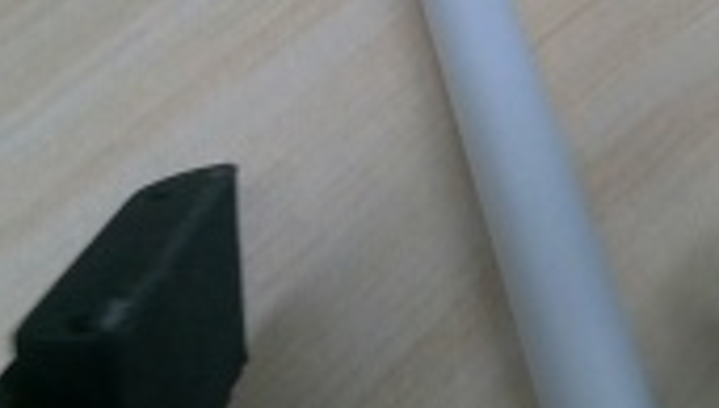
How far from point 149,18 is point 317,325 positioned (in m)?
0.06

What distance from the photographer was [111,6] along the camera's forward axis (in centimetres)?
13.9

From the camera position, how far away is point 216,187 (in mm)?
91

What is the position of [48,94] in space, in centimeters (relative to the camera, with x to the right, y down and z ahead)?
(-4.4, -1.6, 13.3)

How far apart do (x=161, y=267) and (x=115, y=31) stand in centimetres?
7.1

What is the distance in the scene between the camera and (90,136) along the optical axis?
0.13m

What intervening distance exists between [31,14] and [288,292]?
0.06 metres

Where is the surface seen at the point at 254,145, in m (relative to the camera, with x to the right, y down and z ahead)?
(-0.014, -0.008, 0.127)

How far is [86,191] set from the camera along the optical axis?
0.13 meters

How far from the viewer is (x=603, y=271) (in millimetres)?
107

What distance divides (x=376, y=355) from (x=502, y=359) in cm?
1.5

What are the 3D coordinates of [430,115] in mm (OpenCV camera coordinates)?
(10, -12, 127)

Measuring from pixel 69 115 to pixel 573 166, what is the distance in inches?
2.77

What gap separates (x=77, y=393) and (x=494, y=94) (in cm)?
6.9

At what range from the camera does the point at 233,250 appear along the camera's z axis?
0.309 feet

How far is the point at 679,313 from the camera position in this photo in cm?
11.2

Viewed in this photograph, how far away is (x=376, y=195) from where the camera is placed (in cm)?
12.2

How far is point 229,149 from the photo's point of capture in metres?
0.13
